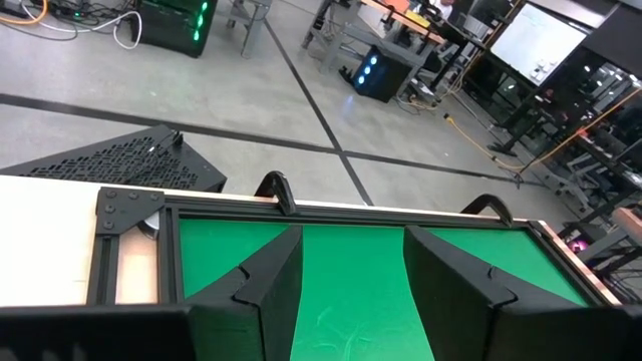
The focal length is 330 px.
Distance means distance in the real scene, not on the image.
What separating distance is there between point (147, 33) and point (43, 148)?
1211 mm

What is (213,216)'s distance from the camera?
39.3 centimetres

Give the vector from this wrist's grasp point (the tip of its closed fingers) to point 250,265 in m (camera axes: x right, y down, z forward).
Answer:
(-0.027, 0.000, -0.035)

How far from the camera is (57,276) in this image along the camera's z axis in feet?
0.91

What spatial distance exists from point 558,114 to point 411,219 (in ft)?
13.03

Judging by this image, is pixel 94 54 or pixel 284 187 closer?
pixel 284 187

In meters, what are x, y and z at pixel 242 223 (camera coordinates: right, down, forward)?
(-0.105, 0.051, 0.416)

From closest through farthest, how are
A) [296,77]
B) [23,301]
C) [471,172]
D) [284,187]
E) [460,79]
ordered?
[23,301]
[284,187]
[296,77]
[471,172]
[460,79]

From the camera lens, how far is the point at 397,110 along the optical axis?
3.60 m

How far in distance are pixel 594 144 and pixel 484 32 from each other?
5.582ft

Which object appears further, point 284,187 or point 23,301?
point 284,187

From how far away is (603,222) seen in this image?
3503mm

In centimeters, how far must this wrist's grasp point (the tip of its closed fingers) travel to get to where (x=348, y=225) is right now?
40.5

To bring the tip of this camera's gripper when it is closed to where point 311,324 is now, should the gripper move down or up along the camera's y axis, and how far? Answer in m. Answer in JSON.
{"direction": "down", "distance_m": 0.138}

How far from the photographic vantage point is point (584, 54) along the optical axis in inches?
142.64

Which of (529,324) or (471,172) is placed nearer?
(529,324)

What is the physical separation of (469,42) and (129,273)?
425.5 centimetres

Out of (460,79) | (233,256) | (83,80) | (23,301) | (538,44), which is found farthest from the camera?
(460,79)

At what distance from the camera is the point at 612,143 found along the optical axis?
3.41 m

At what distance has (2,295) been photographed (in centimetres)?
25.3

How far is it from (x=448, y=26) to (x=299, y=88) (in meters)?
1.91

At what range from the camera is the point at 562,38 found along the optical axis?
4022 mm

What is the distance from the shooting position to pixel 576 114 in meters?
3.48

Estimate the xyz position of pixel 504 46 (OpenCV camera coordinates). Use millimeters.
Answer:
(2599, -1983, 4656)

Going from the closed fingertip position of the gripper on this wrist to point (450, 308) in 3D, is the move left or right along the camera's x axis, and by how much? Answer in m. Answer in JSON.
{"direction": "right", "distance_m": 0.019}

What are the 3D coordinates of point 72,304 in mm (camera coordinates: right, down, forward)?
(-210, 101, 268)

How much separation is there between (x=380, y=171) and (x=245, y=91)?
1.16 metres
